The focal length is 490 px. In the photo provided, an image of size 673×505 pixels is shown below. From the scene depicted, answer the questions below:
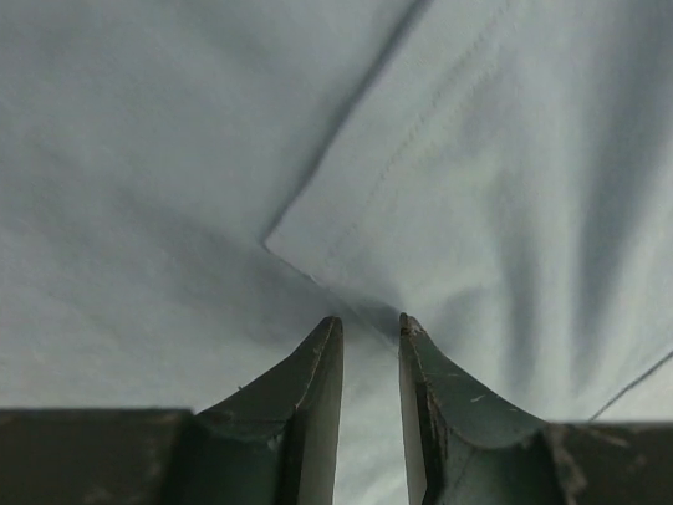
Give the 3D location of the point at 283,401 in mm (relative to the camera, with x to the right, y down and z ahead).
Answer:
(-9, 26, 83)

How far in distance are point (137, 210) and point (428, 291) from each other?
8.5 cm

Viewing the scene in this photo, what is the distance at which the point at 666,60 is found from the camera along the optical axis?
13.3 centimetres

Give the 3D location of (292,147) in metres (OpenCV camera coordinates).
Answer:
(-0.011, -0.027, 0.128)

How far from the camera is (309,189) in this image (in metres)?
0.133

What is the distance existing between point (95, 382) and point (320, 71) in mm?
108

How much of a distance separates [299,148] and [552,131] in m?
0.073

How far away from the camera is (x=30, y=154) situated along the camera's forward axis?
0.392 feet

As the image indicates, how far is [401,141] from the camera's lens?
13.1 centimetres

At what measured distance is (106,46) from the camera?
4.48 inches

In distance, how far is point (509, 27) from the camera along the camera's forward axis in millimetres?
125

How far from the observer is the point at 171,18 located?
114 mm

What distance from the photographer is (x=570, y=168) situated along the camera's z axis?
5.57 inches

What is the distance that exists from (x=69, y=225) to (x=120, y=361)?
0.136ft

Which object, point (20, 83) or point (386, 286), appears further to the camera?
point (386, 286)

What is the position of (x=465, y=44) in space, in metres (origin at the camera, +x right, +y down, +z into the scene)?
(0.033, -0.054, 0.125)

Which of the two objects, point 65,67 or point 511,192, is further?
point 511,192

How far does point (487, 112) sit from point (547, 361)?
91 mm

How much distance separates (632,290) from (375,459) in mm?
108

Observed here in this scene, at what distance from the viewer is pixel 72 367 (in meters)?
0.140
